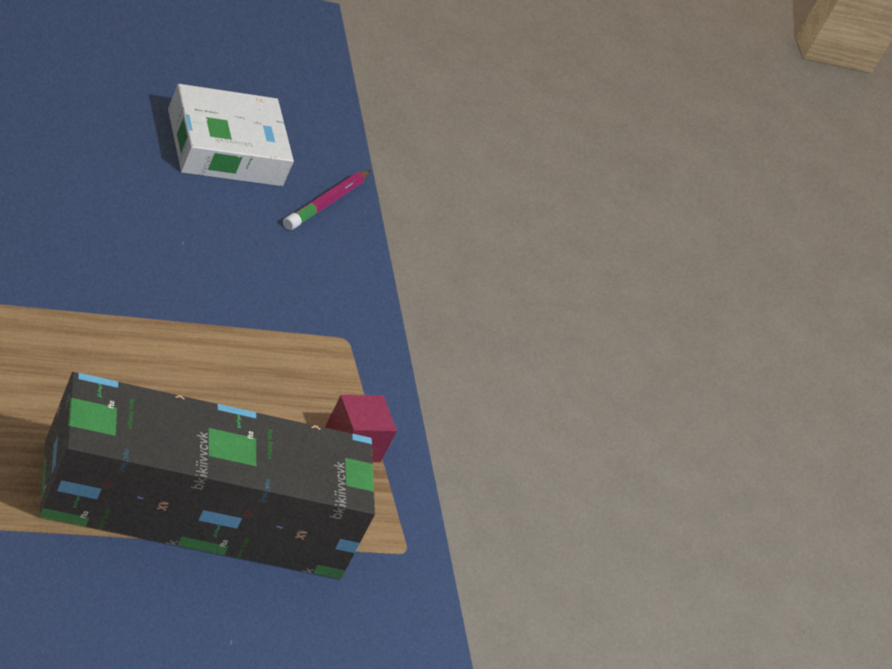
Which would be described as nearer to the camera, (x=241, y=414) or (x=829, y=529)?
(x=241, y=414)

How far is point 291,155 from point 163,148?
0.321 ft

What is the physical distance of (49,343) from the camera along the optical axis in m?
1.773

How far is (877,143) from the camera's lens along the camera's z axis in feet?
12.142

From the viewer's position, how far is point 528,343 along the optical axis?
10.153 feet

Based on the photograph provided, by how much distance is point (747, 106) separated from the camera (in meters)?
3.644

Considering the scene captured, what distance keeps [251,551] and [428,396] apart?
4.190 ft

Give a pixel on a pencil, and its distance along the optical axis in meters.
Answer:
(324,200), 1.979 meters

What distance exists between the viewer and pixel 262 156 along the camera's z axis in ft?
6.432

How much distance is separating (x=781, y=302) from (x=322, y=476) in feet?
5.736

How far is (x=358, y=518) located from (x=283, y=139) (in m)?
0.417

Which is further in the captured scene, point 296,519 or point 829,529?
point 829,529

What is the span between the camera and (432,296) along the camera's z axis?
3.092 m

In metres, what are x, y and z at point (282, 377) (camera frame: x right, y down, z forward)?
(-0.117, 0.031, 1.835)

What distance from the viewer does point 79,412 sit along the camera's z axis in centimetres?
163.9

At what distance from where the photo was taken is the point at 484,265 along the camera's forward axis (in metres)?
3.170

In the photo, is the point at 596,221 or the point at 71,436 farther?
the point at 596,221

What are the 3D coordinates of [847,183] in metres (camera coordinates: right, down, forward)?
(0.563, -0.212, 3.600)
